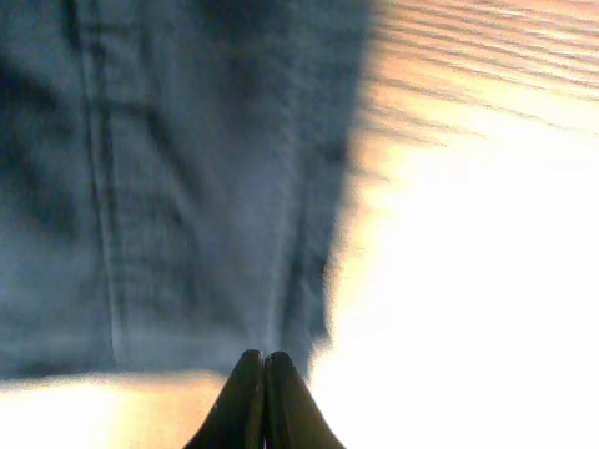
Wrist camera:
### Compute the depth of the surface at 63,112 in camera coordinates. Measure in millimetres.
94 millimetres.

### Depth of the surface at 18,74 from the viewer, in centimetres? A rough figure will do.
9 centimetres.

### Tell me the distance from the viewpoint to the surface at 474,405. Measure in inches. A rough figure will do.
5 inches.

